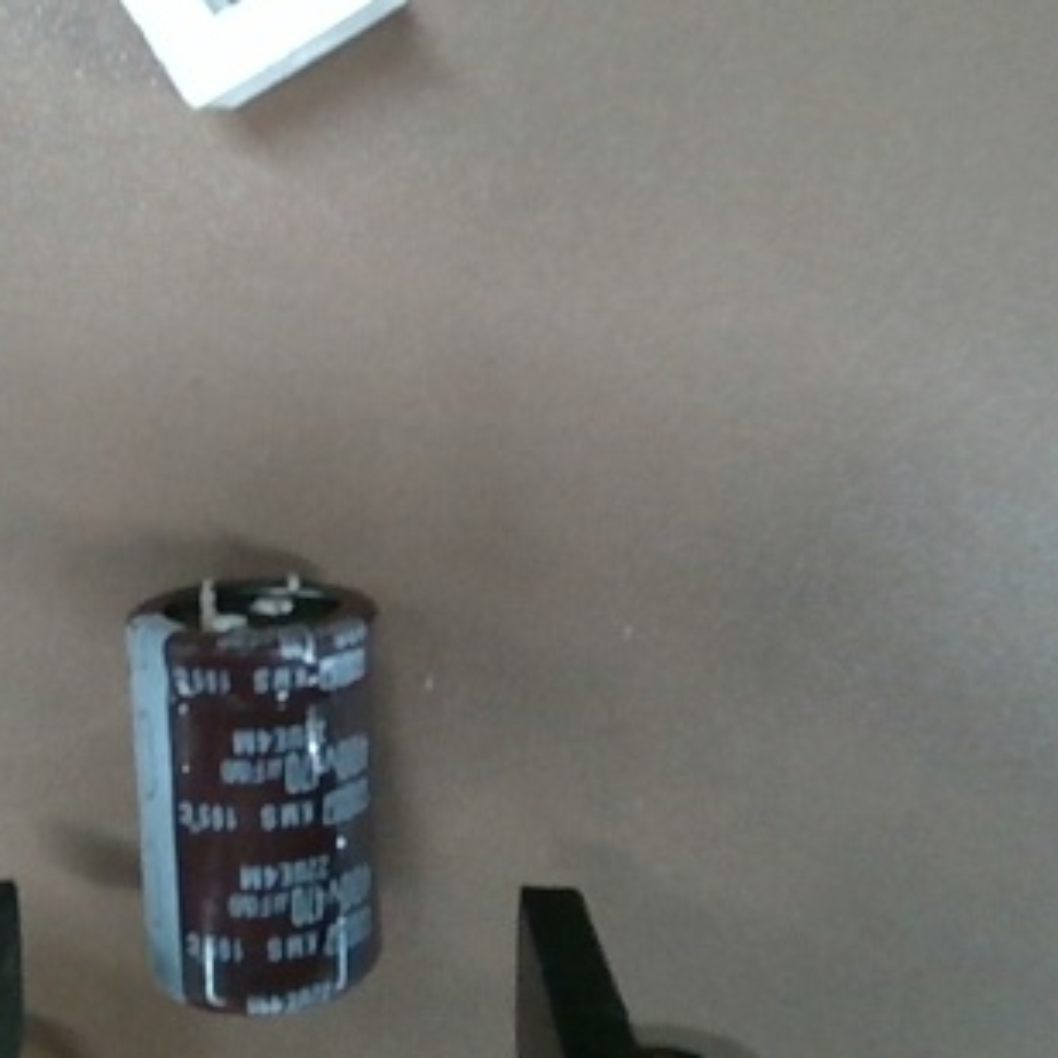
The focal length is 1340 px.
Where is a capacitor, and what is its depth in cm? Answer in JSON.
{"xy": [249, 668], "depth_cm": 15.0}
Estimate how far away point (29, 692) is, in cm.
17.9
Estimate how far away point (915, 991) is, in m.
0.187
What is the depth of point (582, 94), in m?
0.167
